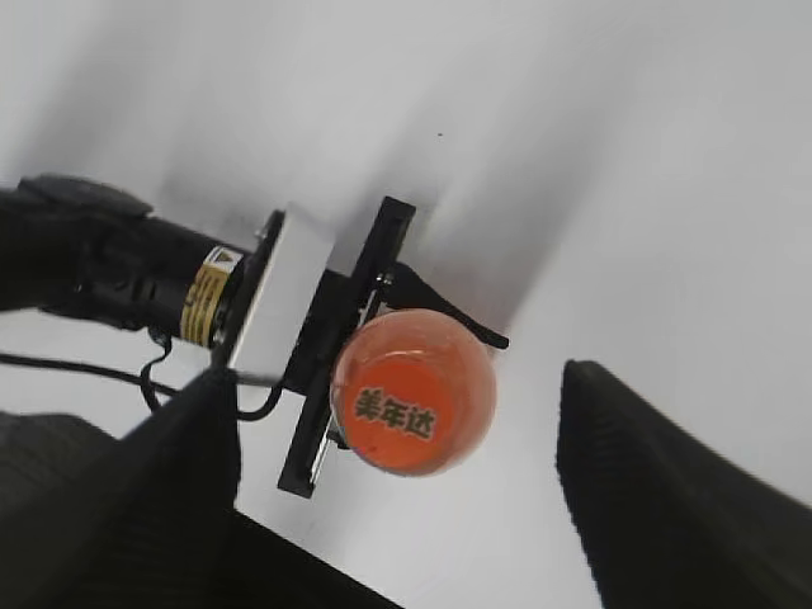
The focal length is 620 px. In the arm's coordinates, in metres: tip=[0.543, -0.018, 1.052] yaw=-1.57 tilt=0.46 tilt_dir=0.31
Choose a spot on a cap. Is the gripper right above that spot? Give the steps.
Cap: pixel (402, 411)
Going straight down, the gripper lands at: (425, 378)
Offset right in the picture ≈ -0.006 m
Offset up in the picture ≈ -0.009 m
Picture right, in the arm's axes = (cos(yaw), sin(yaw)) = (cos(-1.57), sin(-1.57)) = (0.001, -1.000)
Picture up, in the arm's axes = (-sin(yaw), cos(yaw)) = (1.000, 0.001)
Move = offset right × picture right + offset up × picture up = -0.006 × (0.001, -1.000) + (-0.009) × (1.000, 0.001) = (-0.009, 0.006) m
Goal = tip + move = (0.543, -0.018) + (-0.009, 0.006) = (0.534, -0.012) m
Distance to move = √((-0.009)² + 0.006²) = 0.011 m
Lined up (within 0.02 m)? 0.011 < 0.02, so yes
